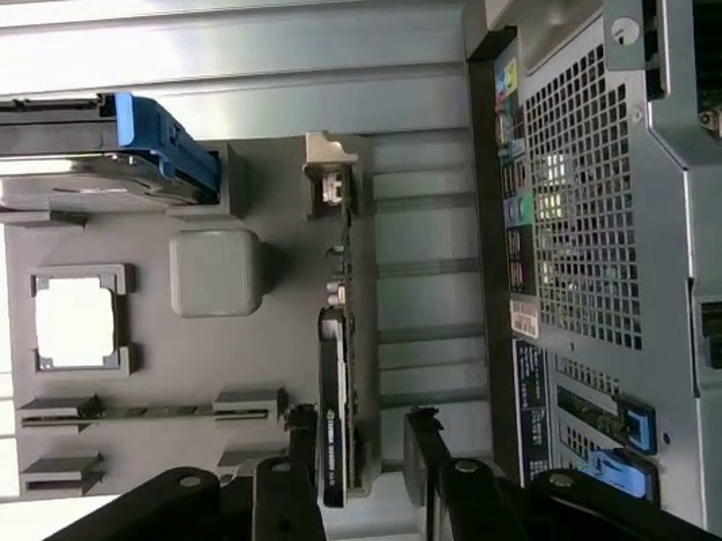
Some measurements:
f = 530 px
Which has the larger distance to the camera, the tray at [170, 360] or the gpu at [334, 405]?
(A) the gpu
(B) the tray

(B) the tray

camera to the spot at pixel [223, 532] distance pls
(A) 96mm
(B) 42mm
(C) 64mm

(A) 96mm

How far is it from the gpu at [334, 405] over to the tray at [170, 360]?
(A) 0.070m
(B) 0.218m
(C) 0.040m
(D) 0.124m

(D) 0.124m

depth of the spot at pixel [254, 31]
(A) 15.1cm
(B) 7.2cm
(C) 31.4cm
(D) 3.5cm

(C) 31.4cm

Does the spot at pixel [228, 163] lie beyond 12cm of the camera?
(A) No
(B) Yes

(B) Yes

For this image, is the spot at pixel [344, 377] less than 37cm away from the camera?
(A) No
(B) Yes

(B) Yes

